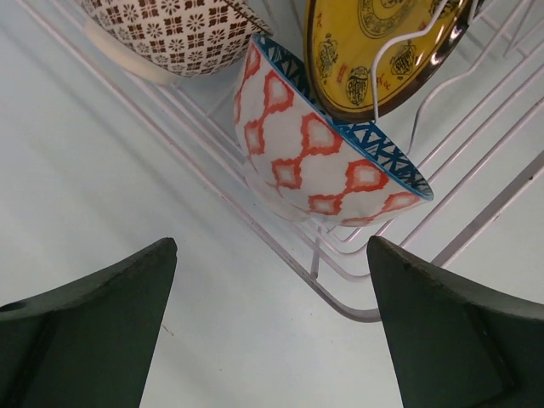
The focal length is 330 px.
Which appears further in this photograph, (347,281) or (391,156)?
(347,281)

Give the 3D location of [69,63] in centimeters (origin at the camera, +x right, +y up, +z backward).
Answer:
(-16.4, 11.4, -26.1)

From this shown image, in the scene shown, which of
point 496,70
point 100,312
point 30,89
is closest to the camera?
point 100,312

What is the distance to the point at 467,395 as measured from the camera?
76 millimetres

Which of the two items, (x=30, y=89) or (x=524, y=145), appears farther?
(x=30, y=89)

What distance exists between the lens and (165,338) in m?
0.269

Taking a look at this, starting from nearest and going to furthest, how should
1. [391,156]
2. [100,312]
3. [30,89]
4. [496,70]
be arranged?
[100,312]
[391,156]
[496,70]
[30,89]

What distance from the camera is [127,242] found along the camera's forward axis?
267 mm

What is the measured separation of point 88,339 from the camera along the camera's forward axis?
3.22 inches

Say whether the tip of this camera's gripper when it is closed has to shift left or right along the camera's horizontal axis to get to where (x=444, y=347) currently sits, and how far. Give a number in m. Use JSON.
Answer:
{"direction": "right", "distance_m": 0.044}

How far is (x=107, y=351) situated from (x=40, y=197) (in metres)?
0.238

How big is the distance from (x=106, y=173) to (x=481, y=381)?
0.892 ft

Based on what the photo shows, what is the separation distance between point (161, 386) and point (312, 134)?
0.252 m

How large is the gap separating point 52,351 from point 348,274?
0.213 m

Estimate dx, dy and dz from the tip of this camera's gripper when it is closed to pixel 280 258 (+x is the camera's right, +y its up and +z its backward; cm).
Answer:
(0.6, -2.3, -10.8)

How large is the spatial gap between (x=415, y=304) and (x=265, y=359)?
19.4cm

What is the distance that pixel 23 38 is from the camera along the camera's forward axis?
26.3cm

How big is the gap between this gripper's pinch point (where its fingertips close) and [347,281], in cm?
12.6

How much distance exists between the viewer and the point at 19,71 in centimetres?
26.5

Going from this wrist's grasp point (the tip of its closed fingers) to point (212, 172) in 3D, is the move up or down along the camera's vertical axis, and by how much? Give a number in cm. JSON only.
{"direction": "up", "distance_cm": 4.4}

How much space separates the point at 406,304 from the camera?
106 mm

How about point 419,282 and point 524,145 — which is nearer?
point 419,282

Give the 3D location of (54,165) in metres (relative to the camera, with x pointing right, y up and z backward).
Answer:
(-0.179, 0.034, -0.268)

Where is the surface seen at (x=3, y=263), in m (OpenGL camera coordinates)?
(-0.229, -0.048, -0.277)

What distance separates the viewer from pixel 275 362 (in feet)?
0.863

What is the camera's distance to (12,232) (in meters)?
0.275

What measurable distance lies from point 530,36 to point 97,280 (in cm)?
30.8
